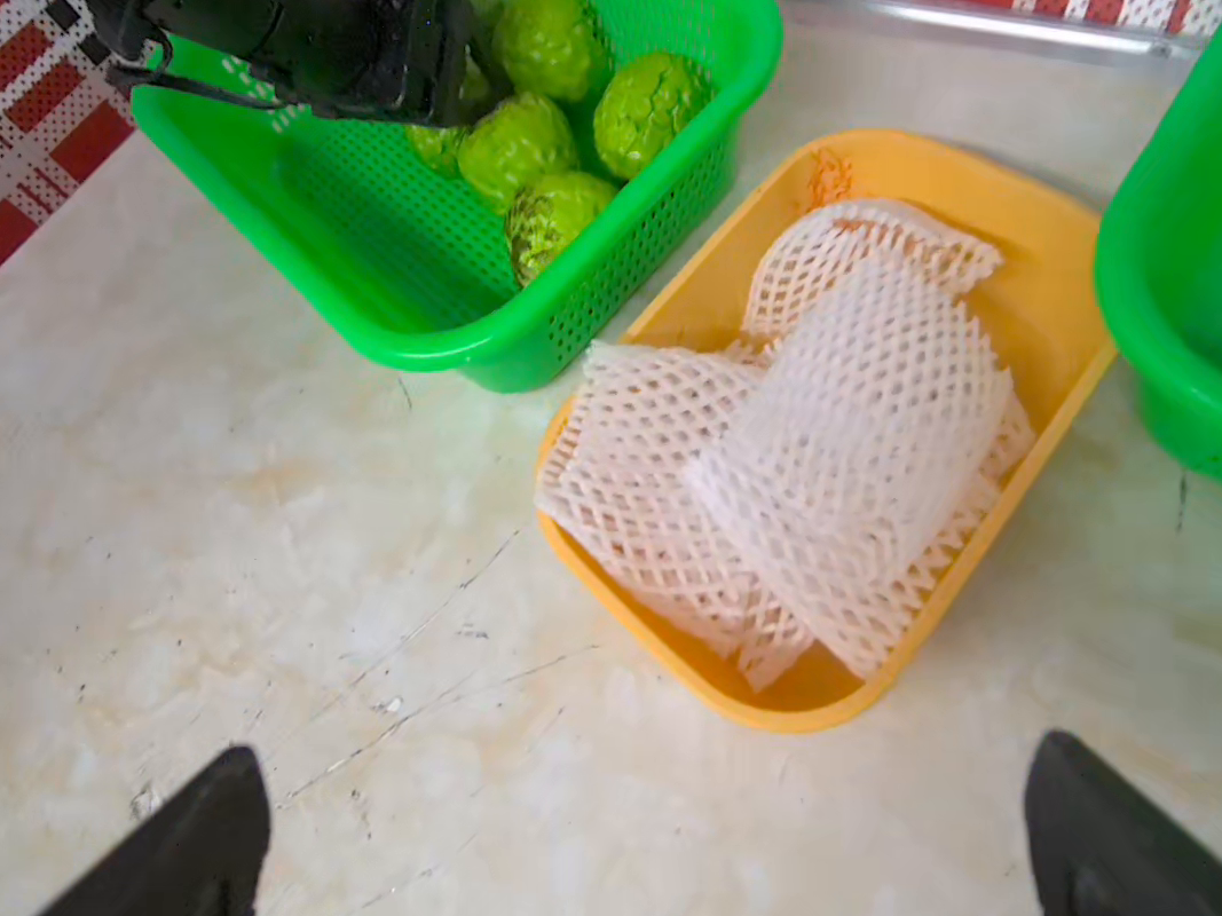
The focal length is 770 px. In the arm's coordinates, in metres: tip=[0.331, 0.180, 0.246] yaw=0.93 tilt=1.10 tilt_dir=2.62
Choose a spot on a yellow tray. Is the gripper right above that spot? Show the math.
Yellow tray: pixel (1061, 242)
Going straight down, the gripper lands at: (768, 901)
Error right in the picture ~ 0.146 m
Error up in the picture ~ 0.215 m
Picture right, in the arm's axes = (cos(yaw), sin(yaw)) = (cos(0.93), sin(0.93)) = (0.598, 0.802)
Picture up, in the arm's axes = (-sin(yaw), cos(yaw)) = (-0.802, 0.598)
Move = error right * picture right + error up * picture up = 0.146 * (0.598, 0.802) + 0.215 * (-0.802, 0.598) = (-0.085, 0.246) m
Target = tip + move = (0.331, 0.180) + (-0.085, 0.246) = (0.246, 0.426) m
Length of the move = sqrt((-0.085)**2 + 0.246**2) = 0.260 m
Lined up (within 0.02 m)? 0.260 >= 0.02, so no
